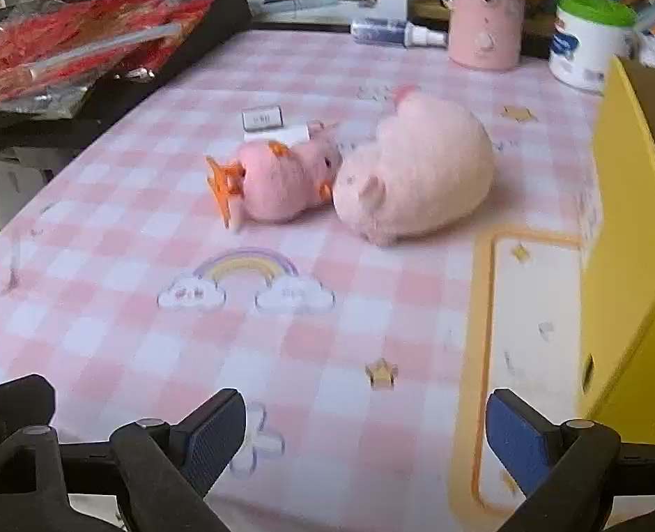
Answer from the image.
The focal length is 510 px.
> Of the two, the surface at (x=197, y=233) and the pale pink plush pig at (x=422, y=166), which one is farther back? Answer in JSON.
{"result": "surface at (x=197, y=233)"}
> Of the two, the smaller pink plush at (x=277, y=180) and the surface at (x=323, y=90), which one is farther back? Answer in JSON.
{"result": "surface at (x=323, y=90)"}
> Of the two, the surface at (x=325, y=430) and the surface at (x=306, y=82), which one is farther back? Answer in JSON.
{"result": "surface at (x=306, y=82)"}
